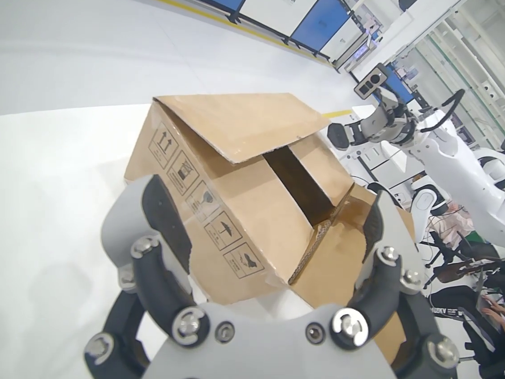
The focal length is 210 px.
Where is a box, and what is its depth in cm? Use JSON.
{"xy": [270, 210], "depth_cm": 25.2}
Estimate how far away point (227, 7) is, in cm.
263.8
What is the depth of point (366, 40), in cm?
494.4
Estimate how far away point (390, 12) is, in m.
4.47
